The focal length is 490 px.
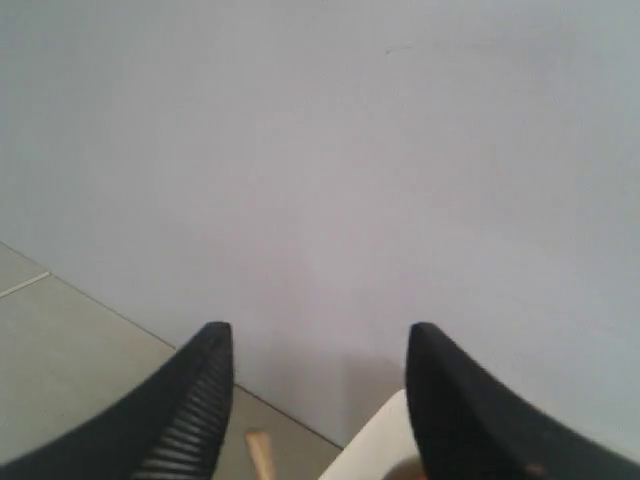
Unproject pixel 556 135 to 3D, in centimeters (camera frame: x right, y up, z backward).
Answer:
(12.2, 4.3, -25.5)

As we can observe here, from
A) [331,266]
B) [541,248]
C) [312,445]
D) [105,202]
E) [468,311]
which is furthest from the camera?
[105,202]

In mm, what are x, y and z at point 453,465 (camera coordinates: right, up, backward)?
(24, -43, -87)

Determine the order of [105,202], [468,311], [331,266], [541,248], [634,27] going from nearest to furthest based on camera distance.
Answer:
[634,27]
[541,248]
[468,311]
[331,266]
[105,202]

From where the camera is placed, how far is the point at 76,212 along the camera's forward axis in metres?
0.576

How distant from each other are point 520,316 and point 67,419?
42.2 cm

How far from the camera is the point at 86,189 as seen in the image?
543 mm

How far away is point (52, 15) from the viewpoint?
456 mm

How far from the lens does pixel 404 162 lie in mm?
310

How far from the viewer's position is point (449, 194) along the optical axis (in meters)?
0.302

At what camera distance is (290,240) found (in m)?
0.395

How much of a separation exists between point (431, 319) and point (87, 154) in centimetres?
38.6

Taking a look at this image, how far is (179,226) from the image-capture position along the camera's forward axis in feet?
1.548

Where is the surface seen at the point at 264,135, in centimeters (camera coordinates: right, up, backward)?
(-4.0, 6.3, -36.8)

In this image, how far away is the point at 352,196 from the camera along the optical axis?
34.4 centimetres

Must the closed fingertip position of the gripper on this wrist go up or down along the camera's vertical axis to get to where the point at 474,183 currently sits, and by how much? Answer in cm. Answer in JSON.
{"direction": "up", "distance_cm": 5.5}

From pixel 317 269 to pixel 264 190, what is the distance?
75 mm

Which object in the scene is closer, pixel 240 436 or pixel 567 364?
pixel 567 364

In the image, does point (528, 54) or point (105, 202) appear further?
point (105, 202)

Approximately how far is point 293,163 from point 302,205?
0.033m

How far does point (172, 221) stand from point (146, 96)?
0.390 feet

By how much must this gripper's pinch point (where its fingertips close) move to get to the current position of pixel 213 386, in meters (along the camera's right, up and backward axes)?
(-0.023, 0.000, 0.021)

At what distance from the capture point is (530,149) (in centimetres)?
26.5

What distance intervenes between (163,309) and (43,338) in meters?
0.151

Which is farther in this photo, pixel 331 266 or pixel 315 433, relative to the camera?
pixel 315 433

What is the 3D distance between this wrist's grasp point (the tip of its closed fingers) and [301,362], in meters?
0.338

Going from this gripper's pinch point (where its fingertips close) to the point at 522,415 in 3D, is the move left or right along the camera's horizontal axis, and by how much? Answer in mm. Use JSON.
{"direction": "right", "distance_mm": 30}
